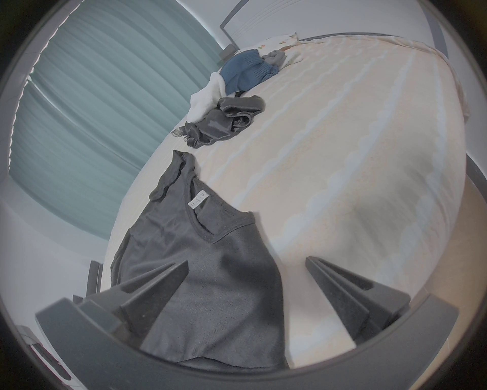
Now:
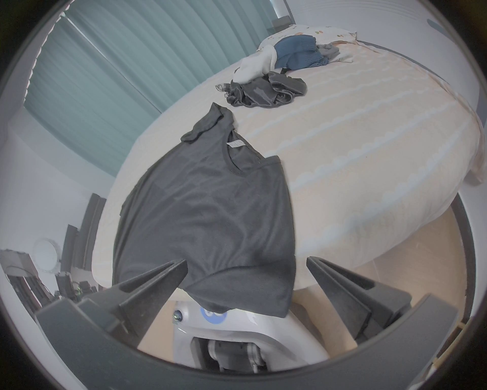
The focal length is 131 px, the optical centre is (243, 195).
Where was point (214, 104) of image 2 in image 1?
[175, 152]
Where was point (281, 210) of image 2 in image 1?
[272, 288]
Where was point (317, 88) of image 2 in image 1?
[276, 97]
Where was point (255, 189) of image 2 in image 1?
[228, 260]
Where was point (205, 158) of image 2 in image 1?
[171, 220]
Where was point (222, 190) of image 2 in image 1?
[192, 264]
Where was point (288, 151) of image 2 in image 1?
[261, 188]
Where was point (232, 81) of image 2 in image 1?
[186, 123]
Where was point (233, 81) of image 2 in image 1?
[187, 122]
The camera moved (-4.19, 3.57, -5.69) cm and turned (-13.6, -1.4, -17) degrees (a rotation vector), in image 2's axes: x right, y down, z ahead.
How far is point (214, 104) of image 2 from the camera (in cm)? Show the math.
In image 1: (175, 152)
Lens distortion: too large to triangulate
Depth by eye ≈ 35.5 cm
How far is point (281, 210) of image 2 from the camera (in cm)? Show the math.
In image 1: (272, 288)
Lens distortion: too large to triangulate
Depth by eye ≈ 15.9 cm
